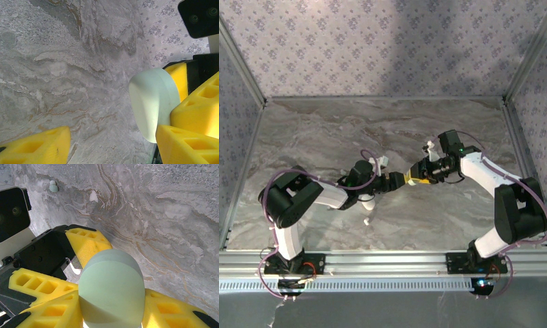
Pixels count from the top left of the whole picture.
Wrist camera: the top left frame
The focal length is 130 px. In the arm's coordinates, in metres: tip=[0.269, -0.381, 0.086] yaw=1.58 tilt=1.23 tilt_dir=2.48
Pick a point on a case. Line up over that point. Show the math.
Case: at (154, 102)
Where the gripper would land: (50, 133)
Offset right in the image ≈ 0.003 m
Offset up in the image ≈ 0.018 m
Image right, in the arm's axes = (cos(yaw), sin(yaw)) = (cos(1.58), sin(1.58)) = (-0.009, 1.000)
Image up, in the arm's axes = (-sin(yaw), cos(yaw)) = (-1.000, -0.009)
Move = offset right × image right + offset up × image up = 0.003 × (-0.009, 1.000) + 0.018 × (-1.000, -0.009) = (-0.018, 0.003) m
Goal = tip + move = (0.269, -0.381) + (-0.018, 0.003) = (0.251, -0.378) m
Distance to move = √((-0.018)² + 0.003²) = 0.018 m
Lined up before moving (within 0.02 m)? 0.018 < 0.02, so yes
